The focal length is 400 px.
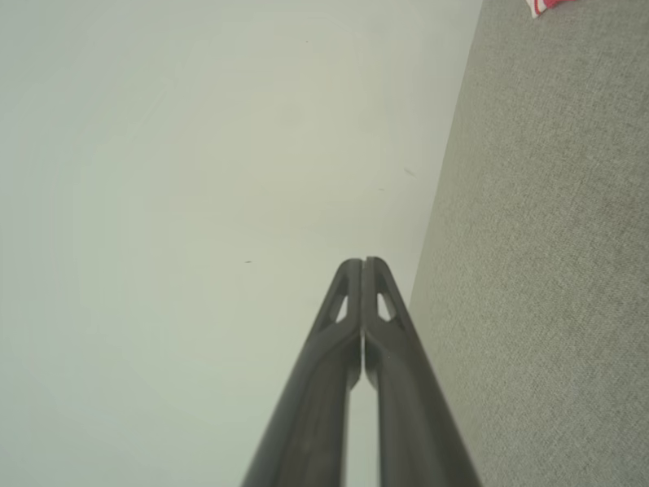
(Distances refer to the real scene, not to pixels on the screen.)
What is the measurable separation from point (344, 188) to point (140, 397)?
1.688 feet

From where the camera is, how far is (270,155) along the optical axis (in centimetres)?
61.0

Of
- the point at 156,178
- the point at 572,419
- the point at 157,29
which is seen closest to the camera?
the point at 572,419

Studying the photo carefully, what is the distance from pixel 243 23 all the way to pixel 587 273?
0.517 metres

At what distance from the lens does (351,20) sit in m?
0.524

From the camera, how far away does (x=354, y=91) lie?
561mm

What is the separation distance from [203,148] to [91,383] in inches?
17.97

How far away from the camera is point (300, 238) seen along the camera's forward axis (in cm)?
66.4

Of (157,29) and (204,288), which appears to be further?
(204,288)

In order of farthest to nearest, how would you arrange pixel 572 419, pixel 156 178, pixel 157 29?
pixel 156 178
pixel 157 29
pixel 572 419

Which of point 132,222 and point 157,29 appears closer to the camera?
point 157,29

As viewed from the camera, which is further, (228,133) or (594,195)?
(228,133)

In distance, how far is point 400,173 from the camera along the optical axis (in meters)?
0.605

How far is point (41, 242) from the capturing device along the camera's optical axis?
64.2 cm

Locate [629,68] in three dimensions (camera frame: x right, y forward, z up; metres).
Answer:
(0.140, 0.168, 0.082)

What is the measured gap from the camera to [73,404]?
0.737 m

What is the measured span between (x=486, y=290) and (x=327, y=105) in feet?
1.245

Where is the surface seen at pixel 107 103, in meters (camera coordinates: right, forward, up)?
(-0.288, 0.580, 0.187)

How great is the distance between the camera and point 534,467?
0.678 feet

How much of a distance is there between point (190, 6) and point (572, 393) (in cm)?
58.7

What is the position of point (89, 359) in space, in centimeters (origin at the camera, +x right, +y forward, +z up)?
(-39.1, 71.1, -19.5)

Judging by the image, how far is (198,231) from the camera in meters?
0.672

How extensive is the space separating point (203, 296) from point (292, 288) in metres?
0.155
